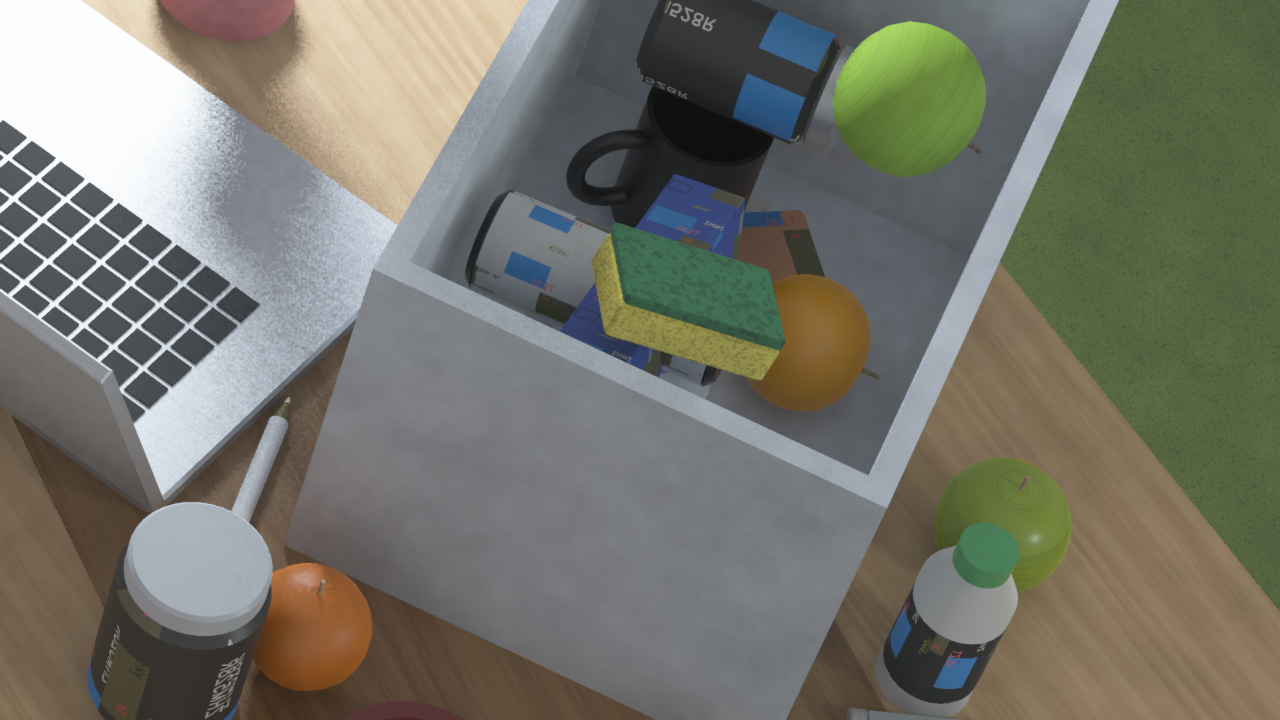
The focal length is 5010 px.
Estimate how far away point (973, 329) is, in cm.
266.5
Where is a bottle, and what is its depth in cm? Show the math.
Position in the image: (950, 624)
Edge pixels: (907, 597), (997, 642)
Apparent size = √((997 - 907)² + (642 - 597)²) = 101 px
True size ≈ 4.9 cm
Depth = focal length · true size / apparent size = 5010 · 4.9 / 101 = 243.1 cm
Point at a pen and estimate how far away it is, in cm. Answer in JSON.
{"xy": [262, 463], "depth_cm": 248.2}
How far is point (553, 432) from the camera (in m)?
2.335
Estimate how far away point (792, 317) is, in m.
2.546
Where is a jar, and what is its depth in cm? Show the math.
Position in the image: (181, 617)
Edge pixels: (107, 597), (258, 640)
Apparent size = √((258 - 107)² + (640 - 597)²) = 157 px
True size ≈ 7.3 cm
Depth = focal length · true size / apparent size = 5010 · 7.3 / 157 = 232.9 cm
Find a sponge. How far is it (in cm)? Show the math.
Position in the image: (687, 302)
Edge pixels: (593, 272), (783, 332)
Apparent size = √((783 - 593)² + (332 - 272)²) = 199 px
True size ≈ 9.5 cm
Depth = focal length · true size / apparent size = 5010 · 9.5 / 199 = 239.2 cm
